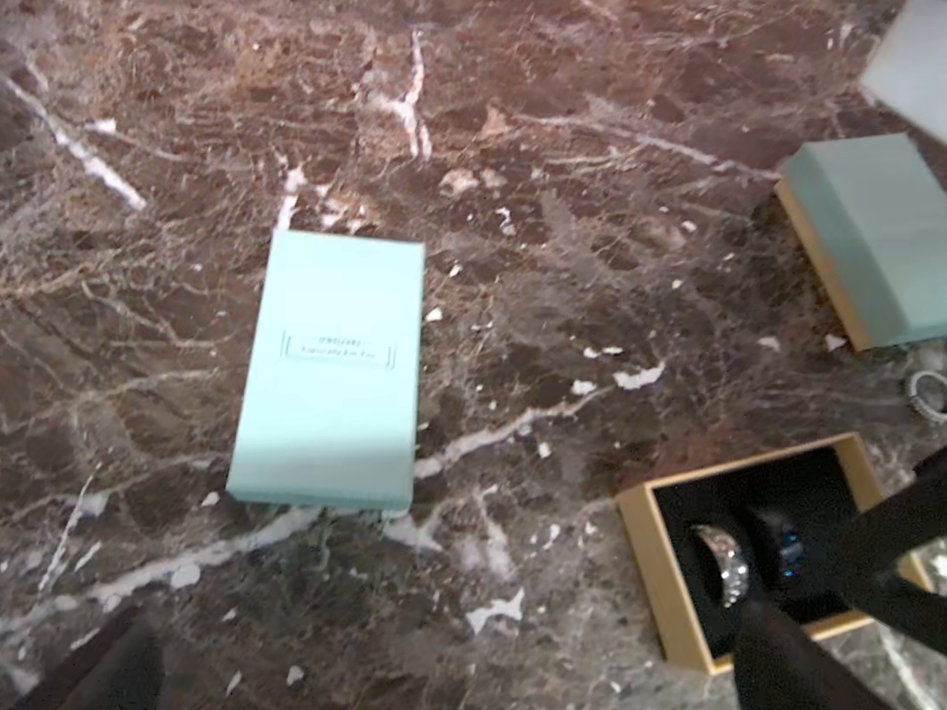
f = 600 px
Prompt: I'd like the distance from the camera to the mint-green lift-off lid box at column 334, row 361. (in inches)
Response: It's about 7.2in away.

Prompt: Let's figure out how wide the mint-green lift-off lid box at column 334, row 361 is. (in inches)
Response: I'd estimate 2.0in.

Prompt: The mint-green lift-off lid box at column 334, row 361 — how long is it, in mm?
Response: I'd put the mint-green lift-off lid box at column 334, row 361 at 80mm.

